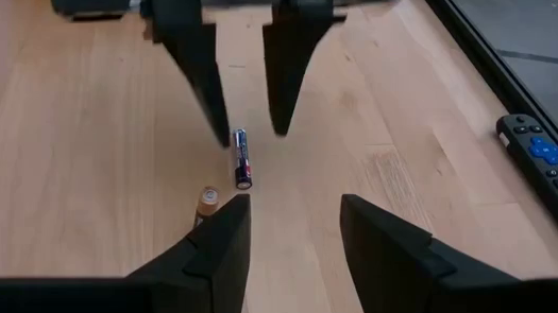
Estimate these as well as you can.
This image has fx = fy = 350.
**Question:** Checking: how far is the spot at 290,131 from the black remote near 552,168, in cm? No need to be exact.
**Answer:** 22 cm

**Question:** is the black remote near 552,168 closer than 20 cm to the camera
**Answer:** no

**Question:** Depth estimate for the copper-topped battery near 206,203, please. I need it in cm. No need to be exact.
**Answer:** 16 cm

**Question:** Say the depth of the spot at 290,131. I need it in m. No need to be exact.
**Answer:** 0.26 m

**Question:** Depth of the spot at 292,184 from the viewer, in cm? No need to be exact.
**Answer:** 23 cm

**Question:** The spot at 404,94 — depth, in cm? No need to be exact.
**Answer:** 33 cm

